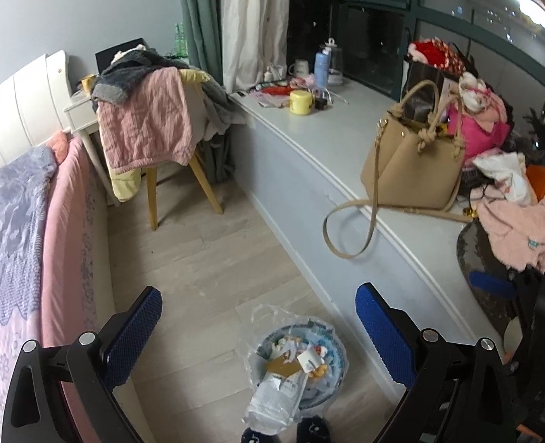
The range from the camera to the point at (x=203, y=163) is 135 centimeters.
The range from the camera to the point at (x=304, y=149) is 62 centimeters.
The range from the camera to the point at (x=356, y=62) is 110 centimeters.
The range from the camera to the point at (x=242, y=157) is 120 centimeters.
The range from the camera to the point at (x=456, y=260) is 39 centimeters.
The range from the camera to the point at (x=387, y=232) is 46 centimeters.
